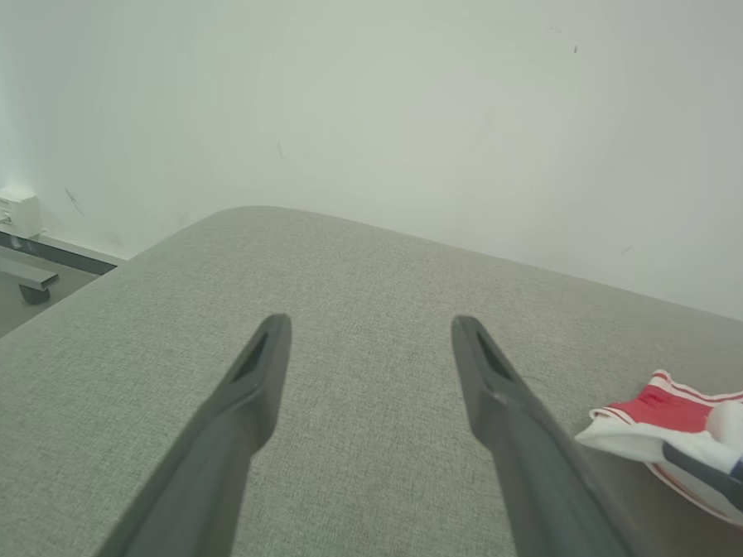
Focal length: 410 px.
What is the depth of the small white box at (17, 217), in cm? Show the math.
Real size ≈ 10.9 cm
Endpoints: (10, 188), (23, 238)
Size in pixels = √((23 - 10)² + (238 - 188)²) = 52 px
Distance from the camera = focal length × real size / size in pixels = 410 × 10.9 / 52 = 85.9 cm
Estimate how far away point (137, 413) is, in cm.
23.0
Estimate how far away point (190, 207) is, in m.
0.777
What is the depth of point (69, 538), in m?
0.176
